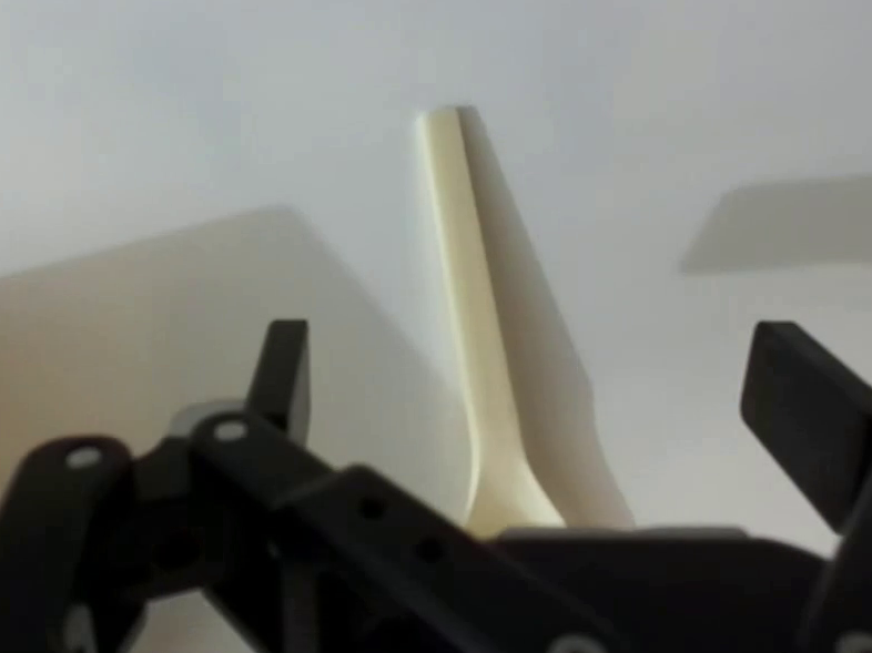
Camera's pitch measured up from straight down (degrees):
10°
